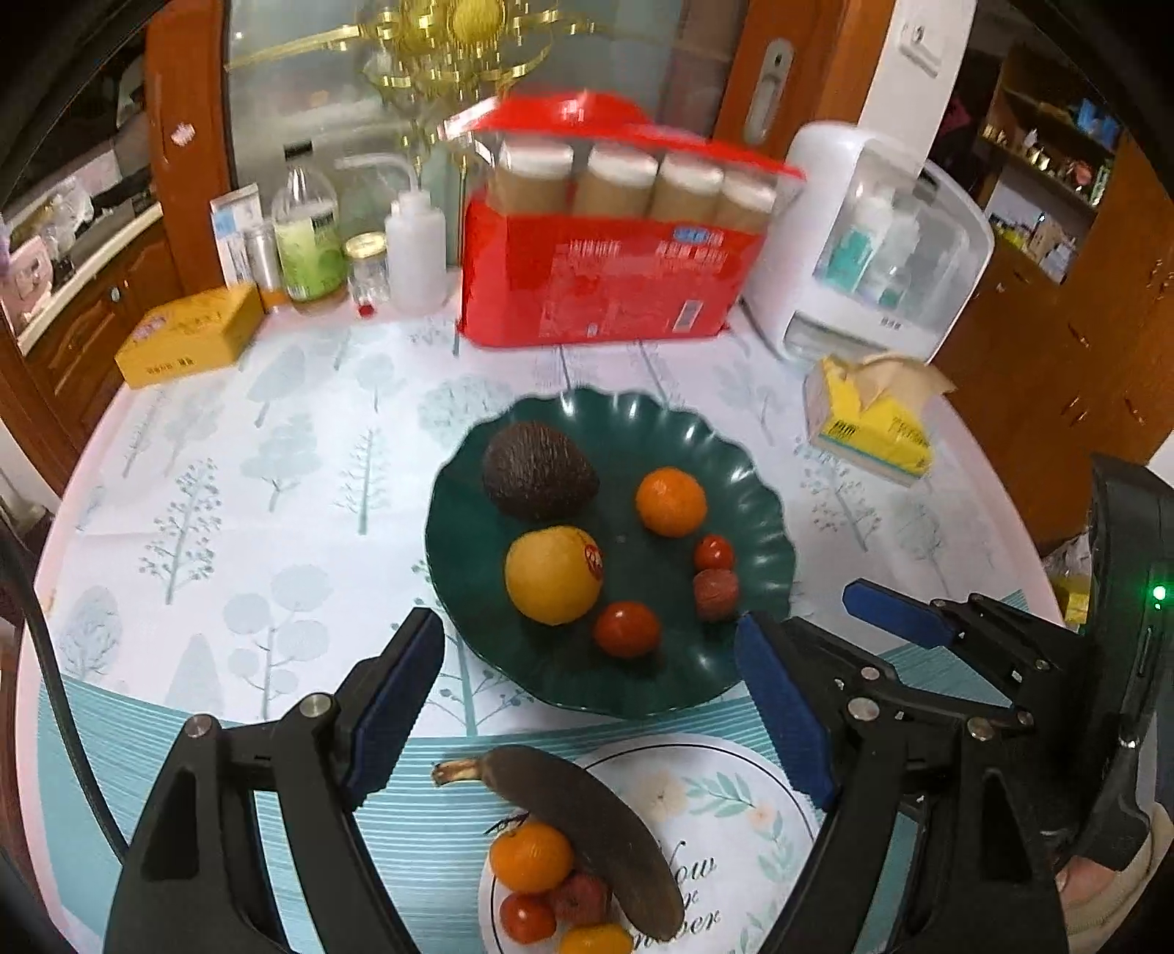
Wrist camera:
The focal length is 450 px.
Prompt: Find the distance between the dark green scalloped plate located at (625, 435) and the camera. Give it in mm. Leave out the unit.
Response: 341

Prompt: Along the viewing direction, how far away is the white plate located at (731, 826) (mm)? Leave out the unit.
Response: 197

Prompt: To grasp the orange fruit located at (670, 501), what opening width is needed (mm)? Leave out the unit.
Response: 46

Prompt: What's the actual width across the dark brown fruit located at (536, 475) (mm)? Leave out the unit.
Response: 58

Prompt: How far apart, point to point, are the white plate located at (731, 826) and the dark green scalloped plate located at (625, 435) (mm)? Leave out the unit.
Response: 281

